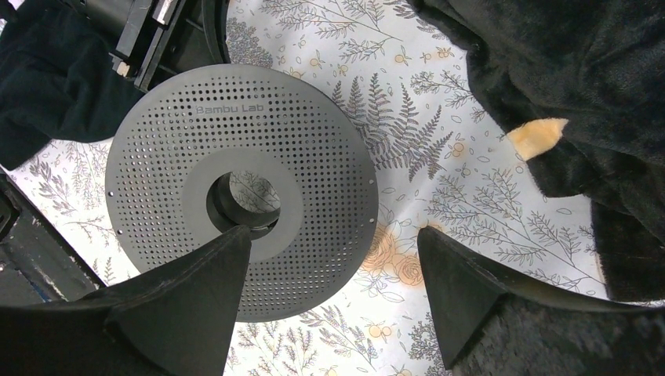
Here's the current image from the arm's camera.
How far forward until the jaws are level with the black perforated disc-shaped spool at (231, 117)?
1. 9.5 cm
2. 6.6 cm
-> 1.
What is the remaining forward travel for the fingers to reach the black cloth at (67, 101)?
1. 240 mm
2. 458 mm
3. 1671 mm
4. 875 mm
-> 1.
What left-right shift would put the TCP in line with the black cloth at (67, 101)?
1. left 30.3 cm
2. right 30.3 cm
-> 1.
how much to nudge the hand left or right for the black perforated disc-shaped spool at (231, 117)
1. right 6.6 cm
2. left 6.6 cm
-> 2.
